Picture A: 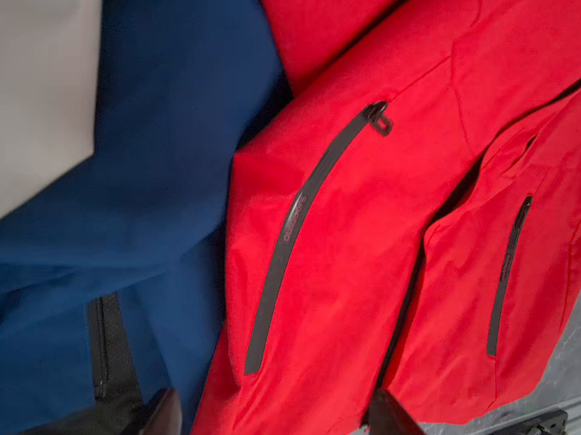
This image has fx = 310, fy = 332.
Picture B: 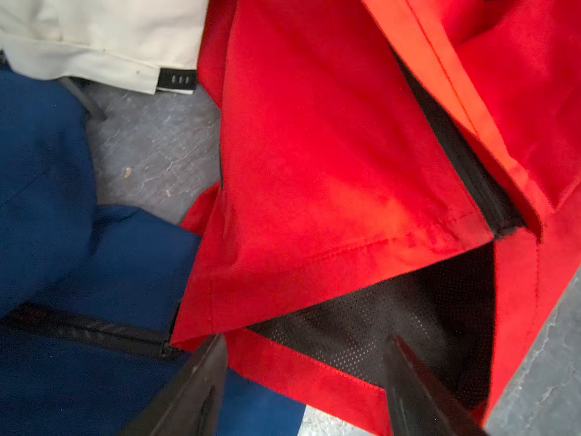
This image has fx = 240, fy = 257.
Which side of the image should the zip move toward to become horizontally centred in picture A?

left

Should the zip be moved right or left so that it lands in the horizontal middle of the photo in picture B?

right

